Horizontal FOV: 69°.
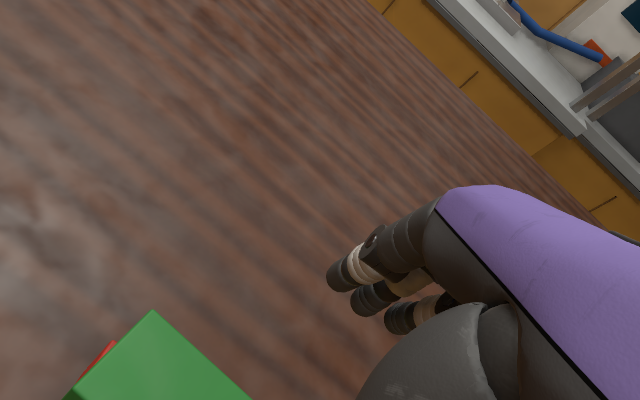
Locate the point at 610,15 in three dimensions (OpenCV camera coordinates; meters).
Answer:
(1.359, -0.863, 2.181)

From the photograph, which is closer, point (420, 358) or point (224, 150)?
point (420, 358)

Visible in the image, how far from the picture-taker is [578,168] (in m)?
2.140

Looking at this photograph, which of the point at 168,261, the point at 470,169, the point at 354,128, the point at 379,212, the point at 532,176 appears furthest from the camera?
the point at 532,176

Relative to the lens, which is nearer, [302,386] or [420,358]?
[420,358]

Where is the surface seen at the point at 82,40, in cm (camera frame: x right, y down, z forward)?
(-27.5, -18.5, 54.0)

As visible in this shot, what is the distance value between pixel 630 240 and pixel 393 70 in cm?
100.1

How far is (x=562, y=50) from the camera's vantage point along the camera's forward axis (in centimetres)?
232.7

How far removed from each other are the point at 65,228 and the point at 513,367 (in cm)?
42.1

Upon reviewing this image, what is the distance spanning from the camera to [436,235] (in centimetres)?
11.5

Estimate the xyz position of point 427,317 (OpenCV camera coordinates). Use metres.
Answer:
(0.042, 0.046, 0.182)

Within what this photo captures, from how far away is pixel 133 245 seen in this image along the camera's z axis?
439 mm

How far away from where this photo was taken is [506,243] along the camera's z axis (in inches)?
3.53

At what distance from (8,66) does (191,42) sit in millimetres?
251

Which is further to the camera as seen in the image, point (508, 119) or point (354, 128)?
point (508, 119)

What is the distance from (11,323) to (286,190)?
0.338m

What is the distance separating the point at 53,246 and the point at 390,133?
2.012 feet

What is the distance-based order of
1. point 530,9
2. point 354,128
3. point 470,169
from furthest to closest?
point 530,9
point 470,169
point 354,128

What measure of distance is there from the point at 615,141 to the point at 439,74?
137.7cm

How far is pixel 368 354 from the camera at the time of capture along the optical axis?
0.539 metres

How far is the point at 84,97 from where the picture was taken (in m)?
0.498

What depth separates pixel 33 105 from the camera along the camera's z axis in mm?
456

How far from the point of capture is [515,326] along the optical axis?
76 mm
